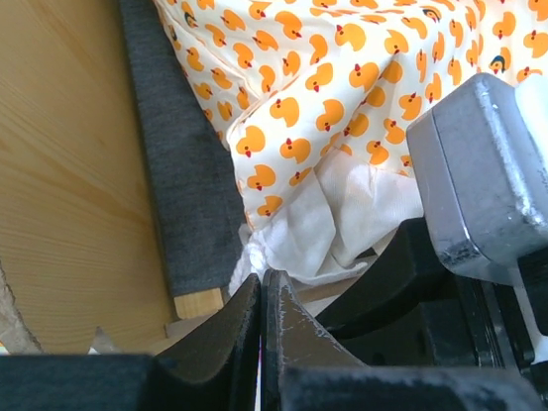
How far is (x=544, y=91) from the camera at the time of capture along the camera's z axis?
0.09 meters

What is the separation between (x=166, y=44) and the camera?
0.34 metres

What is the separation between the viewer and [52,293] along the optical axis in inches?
5.96

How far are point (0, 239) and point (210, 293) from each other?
0.18 meters

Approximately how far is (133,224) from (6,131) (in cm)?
12.2

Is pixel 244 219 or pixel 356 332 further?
pixel 244 219

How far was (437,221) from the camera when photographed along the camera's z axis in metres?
0.09

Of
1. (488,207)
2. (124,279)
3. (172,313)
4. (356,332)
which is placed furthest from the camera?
(172,313)

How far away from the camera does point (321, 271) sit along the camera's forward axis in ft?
0.91

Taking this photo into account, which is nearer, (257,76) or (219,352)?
(219,352)

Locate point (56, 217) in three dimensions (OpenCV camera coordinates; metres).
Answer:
(-0.085, 0.005, 0.170)

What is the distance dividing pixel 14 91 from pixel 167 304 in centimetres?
17.6

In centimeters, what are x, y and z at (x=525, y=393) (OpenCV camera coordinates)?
(1.9, 1.4, 3.1)

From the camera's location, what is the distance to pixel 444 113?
3.73 inches

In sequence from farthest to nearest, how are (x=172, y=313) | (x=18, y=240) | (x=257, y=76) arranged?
(x=172, y=313)
(x=257, y=76)
(x=18, y=240)

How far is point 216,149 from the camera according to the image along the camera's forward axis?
12.77 inches

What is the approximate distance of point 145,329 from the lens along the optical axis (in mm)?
239

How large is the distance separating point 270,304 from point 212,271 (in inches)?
7.55

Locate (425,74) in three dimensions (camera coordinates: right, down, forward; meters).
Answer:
(0.082, -0.071, 0.226)

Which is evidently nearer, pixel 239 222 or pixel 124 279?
pixel 124 279

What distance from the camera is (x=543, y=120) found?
8.0cm

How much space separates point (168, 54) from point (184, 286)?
0.589 feet

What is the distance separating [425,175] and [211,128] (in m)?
0.25
